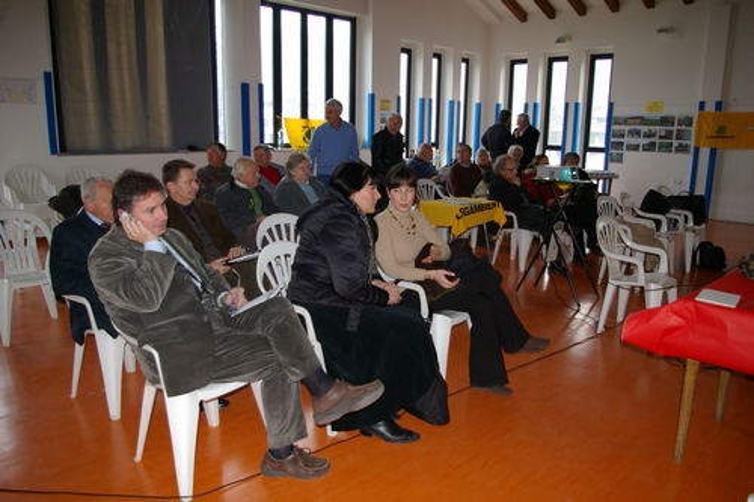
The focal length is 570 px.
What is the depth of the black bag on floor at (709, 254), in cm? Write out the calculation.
Edges: (693, 255), (725, 255)
Real span: about 32.9 cm
Span in the image = 725 - 693 = 32 px
Depth = focal length * real span / span in the image = 570 * 32.9 / 32 = 586.0 cm
